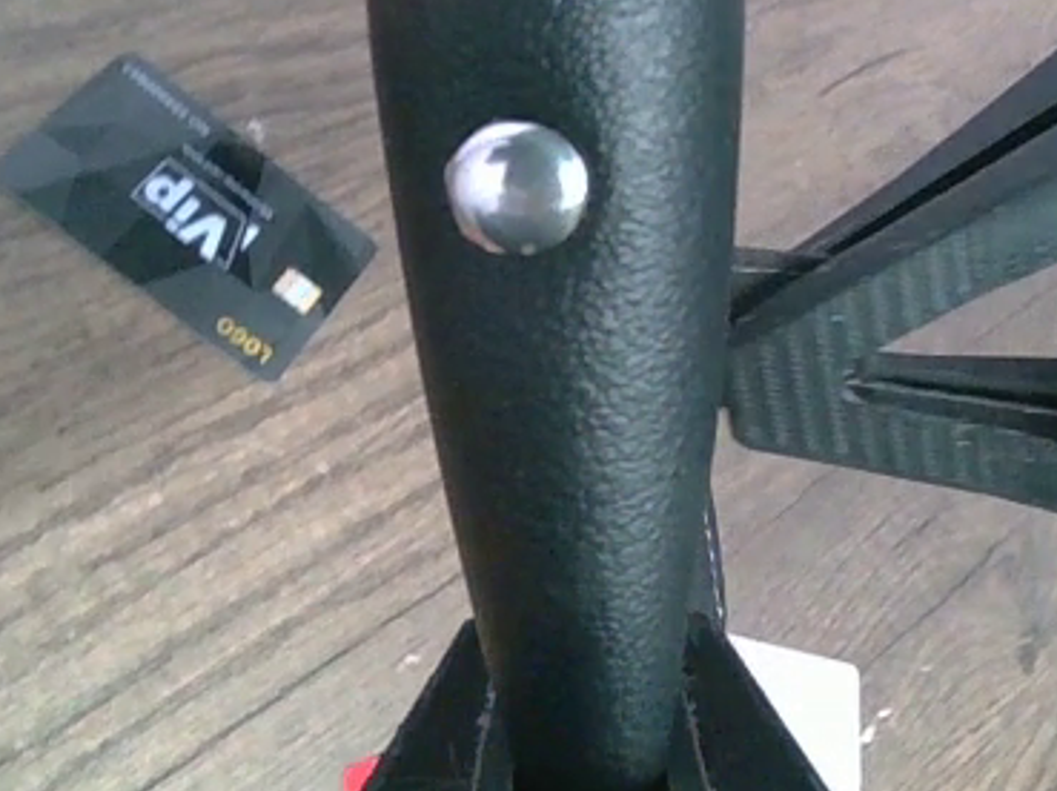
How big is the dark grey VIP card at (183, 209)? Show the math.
Real size: about 8.5 cm
Edge pixels: (55, 113), (325, 317)
Size in pixels = sqrt((325 - 55)^2 + (317 - 113)^2) = 338 px
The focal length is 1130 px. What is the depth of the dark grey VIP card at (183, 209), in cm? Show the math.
Depth = focal length * real size / size in pixels = 1130 * 8.5 / 338 = 28.4 cm
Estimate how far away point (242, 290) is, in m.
0.29
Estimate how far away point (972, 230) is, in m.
0.13
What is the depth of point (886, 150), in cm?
45.2
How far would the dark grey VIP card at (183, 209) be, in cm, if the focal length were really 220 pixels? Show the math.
Depth = focal length * real size / size in pixels = 220 * 8.5 / 338 = 5.5 cm
